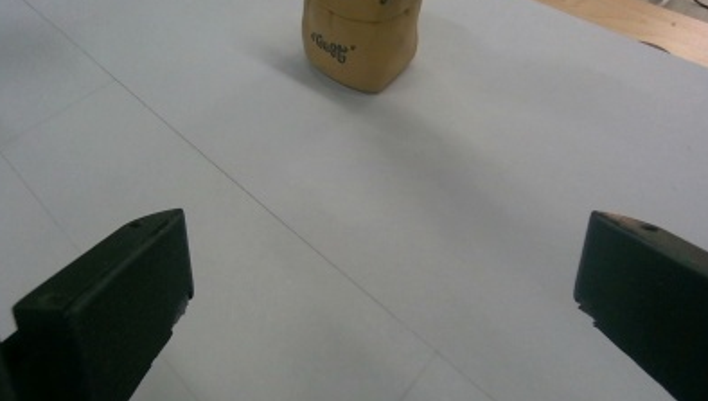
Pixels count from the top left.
1. Depth reading at the surface at (371,389)? [millimeters]
184
2. Which is farther from the spot the photo was taken from, the surface at (239,115) or the surface at (619,22)?
surface at (619,22)
3. Compare the depth of the surface at (593,292) and the tan cup seen at (358,36). Which is farther?
tan cup seen at (358,36)
4. What's the camera's distance to the surface at (53,392)? [millimeters]
57
5. How far off is the surface at (444,220) from whoever took this picture? [millimeters]
232
6. Tell me the distance from the viewpoint to the surface at (572,337). [millimeters]
195
